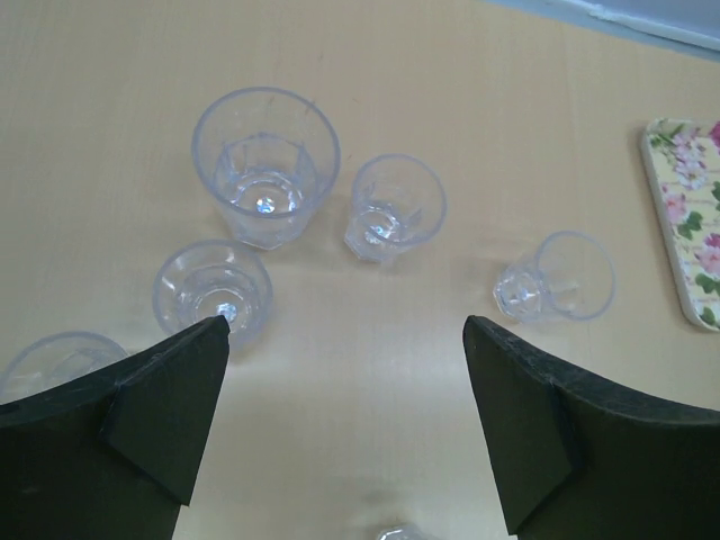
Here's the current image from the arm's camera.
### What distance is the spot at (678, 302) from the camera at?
405 millimetres

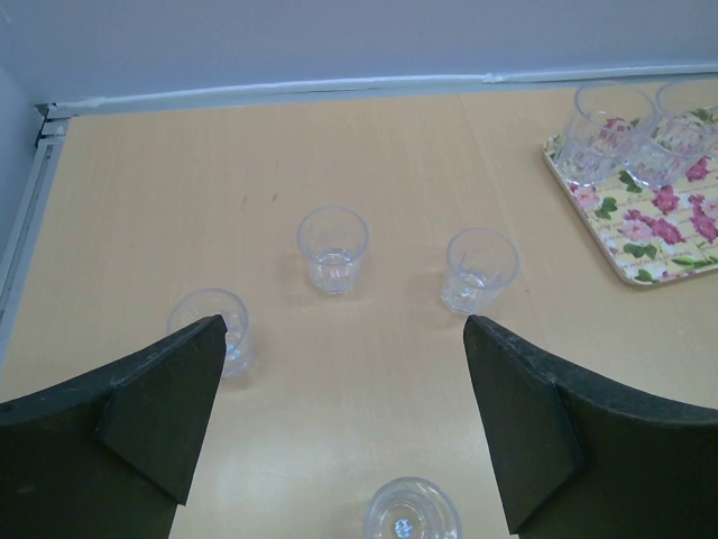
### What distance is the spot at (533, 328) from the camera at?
427 millimetres

